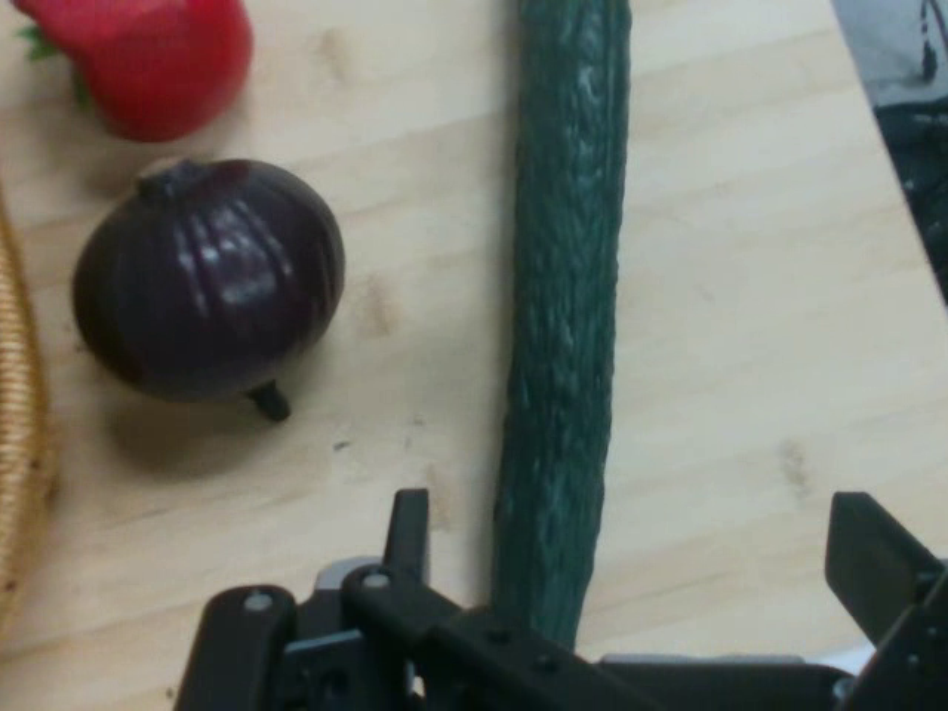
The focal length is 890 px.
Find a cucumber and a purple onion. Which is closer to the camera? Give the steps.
Cucumber: pixel (563, 310), depth ~ 28.3 cm
Purple onion: pixel (208, 279), depth ~ 24.9 cm
Depths: 24.9 < 28.3
Answer: purple onion
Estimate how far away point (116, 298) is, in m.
0.251
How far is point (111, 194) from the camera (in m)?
0.324
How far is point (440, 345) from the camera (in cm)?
31.6
